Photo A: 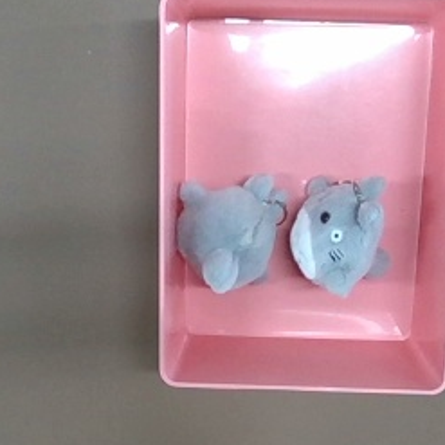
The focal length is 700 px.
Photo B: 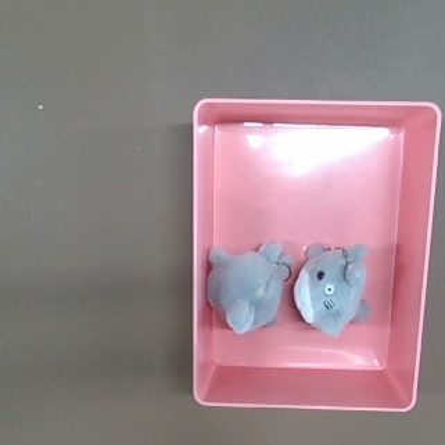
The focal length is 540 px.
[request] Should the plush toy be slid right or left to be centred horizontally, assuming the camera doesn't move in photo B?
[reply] left
